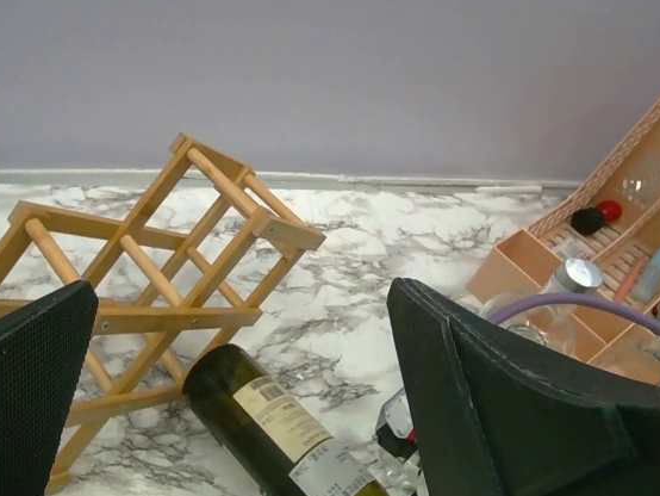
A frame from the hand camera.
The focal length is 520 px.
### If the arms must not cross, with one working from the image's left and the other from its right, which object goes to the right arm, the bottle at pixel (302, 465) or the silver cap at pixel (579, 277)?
The silver cap.

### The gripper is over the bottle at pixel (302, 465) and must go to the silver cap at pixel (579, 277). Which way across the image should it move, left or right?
Right.

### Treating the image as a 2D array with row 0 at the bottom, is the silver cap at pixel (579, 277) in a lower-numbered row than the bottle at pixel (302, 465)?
No.

